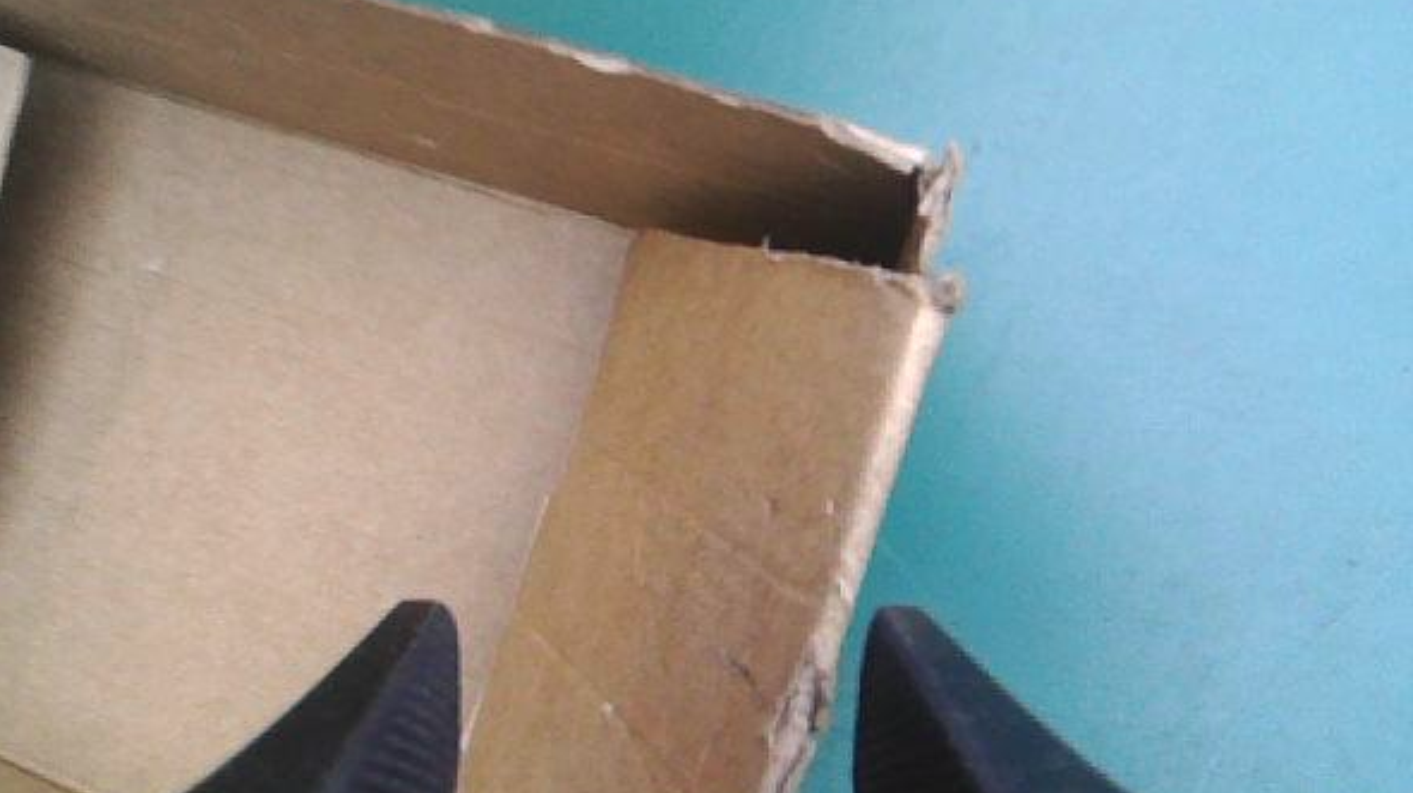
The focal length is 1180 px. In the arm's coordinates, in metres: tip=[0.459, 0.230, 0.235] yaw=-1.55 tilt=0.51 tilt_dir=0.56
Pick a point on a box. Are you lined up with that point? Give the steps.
Box: pixel (377, 303)
Spot straight below the gripper: (730, 638)
Gap right in the image ≈ -0.103 m
Gap up in the image ≈ 0.059 m
Image right, in the arm's axes = (cos(yaw), sin(yaw)) = (cos(-1.55), sin(-1.55)) = (0.021, -1.000)
Image up, in the arm's axes = (-sin(yaw), cos(yaw)) = (1.000, 0.021)
Move = gap right × image right + gap up × image up = -0.103 × (0.021, -1.000) + 0.059 × (1.000, 0.021) = (0.057, 0.104) m
Goal = tip + move = (0.459, 0.230) + (0.057, 0.104) = (0.516, 0.334) m
Distance to move = √(0.057² + 0.104²) = 0.119 m
Lined up (within 0.02 m)? 0.119 ≥ 0.02, so no
